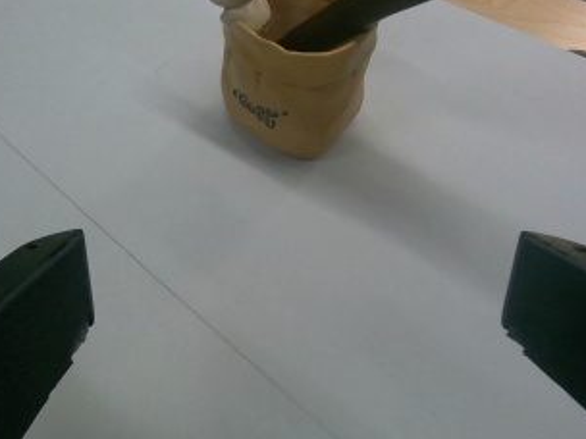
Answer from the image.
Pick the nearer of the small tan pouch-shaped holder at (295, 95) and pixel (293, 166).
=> the small tan pouch-shaped holder at (295, 95)
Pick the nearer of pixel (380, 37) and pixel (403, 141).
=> pixel (403, 141)
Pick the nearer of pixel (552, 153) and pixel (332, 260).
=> pixel (332, 260)
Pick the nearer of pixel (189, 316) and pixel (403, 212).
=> pixel (189, 316)
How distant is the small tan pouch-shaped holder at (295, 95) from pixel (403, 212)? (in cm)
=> 8.9 centimetres
